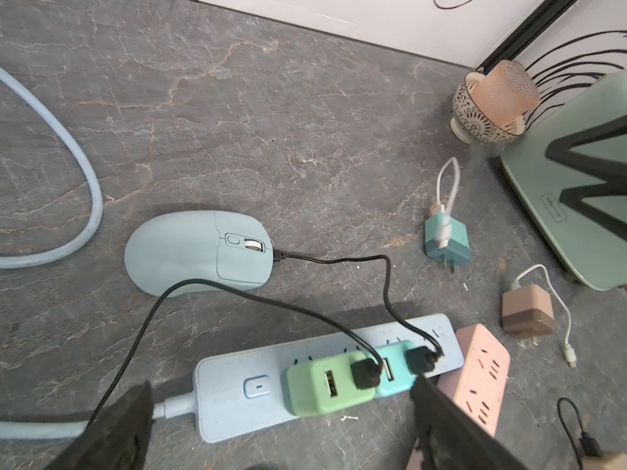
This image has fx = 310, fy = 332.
Which has fewer pixel columns between it and the image's left edge: the pale blue oval wireless mouse or the turquoise cube charger at pixel (391, 374)? the pale blue oval wireless mouse
Tap the pale blue oval wireless mouse on its side nearest the light green cube charger at pixel (319, 386). Does it scoot left or right as the camera sees it? left
If a scanner read this picture from top to bottom, which of the turquoise cube charger at pixel (391, 374) or the pale blue oval wireless mouse would get scanned last? the turquoise cube charger
